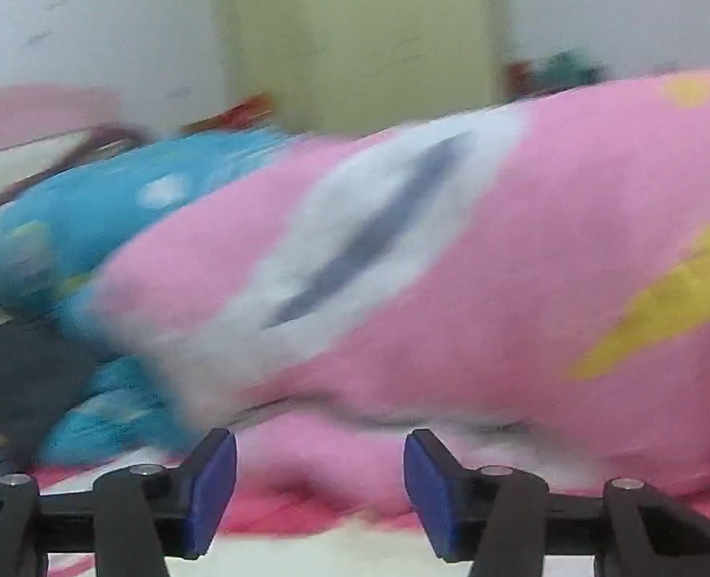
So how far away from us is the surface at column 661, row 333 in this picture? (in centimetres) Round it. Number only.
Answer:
46
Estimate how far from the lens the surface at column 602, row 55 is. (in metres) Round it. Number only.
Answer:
1.98
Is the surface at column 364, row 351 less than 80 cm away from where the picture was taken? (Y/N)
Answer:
Y
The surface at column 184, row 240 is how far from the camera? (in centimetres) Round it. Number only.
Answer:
65
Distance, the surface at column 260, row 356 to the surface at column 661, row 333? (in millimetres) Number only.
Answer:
373
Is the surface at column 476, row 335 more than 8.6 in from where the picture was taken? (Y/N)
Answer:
Y
